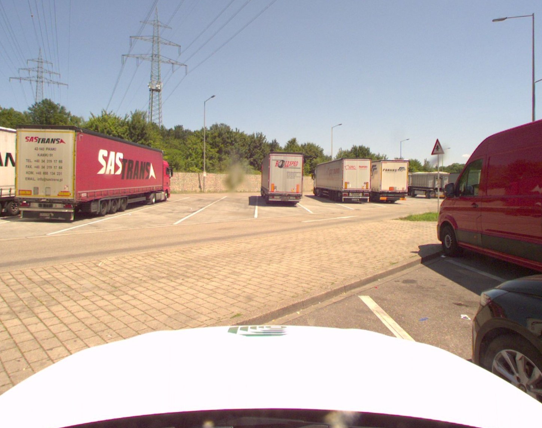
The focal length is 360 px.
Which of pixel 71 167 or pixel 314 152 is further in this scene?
pixel 314 152

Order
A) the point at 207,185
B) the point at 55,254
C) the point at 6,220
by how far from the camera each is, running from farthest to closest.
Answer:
the point at 207,185, the point at 6,220, the point at 55,254

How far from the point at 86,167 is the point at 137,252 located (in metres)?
8.60

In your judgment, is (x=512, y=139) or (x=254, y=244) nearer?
(x=512, y=139)

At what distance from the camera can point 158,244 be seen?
9456 mm

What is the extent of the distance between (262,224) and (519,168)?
34.3 ft

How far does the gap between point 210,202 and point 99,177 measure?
12752 millimetres

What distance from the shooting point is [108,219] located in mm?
16364

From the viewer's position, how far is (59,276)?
18.3 feet

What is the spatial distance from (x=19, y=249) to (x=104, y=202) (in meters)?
9.04

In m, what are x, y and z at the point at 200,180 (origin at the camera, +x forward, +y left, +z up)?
(48.05, 9.68, 4.42)

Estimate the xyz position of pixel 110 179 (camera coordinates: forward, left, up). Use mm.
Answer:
(18024, 8280, 1743)

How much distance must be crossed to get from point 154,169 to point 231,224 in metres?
13.0

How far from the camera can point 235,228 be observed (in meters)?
13.6

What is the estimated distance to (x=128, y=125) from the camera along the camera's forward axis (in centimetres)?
4350

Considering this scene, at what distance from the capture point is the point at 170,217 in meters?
18.0

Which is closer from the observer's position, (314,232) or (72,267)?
(72,267)

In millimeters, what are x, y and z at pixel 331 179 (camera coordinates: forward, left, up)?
(36692, -5986, 3448)

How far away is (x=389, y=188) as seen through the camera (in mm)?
33236

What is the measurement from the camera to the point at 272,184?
26.7m

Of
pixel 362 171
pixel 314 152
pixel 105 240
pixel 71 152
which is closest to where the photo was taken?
pixel 105 240

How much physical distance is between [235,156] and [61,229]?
145 ft

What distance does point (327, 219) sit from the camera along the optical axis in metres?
17.6
